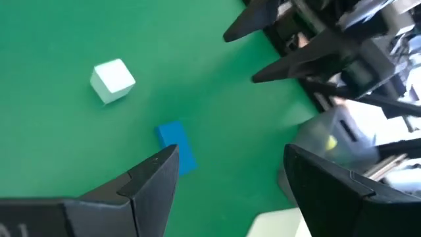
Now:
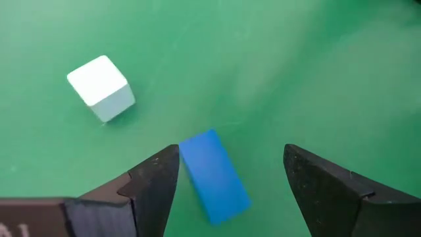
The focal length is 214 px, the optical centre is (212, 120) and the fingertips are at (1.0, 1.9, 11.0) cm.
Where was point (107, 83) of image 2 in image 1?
[120, 79]
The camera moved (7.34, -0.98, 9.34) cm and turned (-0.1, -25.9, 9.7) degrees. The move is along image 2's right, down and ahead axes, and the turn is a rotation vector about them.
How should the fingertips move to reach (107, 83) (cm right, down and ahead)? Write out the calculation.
Match in image 1: (120, 79)
Lens distortion: small
Without the rotation = (120, 79) rotated by (0.1, 25.9, -9.7) degrees = (216, 89)
Shift in x = 216 − 107 = 109 px
Pixels from centre = 216 − 212 = 4 px
Depth = (focal length × move right − pixels from centre × move ahead) ÷ shift = (214 × 7.34 − 4 × 9.34) ÷ 109 = (1570.76 − 37.36) ÷ 109 = 1533.4 ÷ 109 = 14.1 cm
Right of the camera = (x − centre x) × depth ÷ focal length = (107 − 212) × 14.1 ÷ 214 = -6.9 cm
Down from the camera = (y − centre y) × depth ÷ focal length = (83 − 120) × 14.1 ÷ 214 = -2.4 cm
Offset = (right, down, depth) − fingertips = (-6.9, -2.4, 14.1) − (1.0, 1.9, 11.0) = (-7.9, -4.3, 3.1) cm
Between the fingers? no
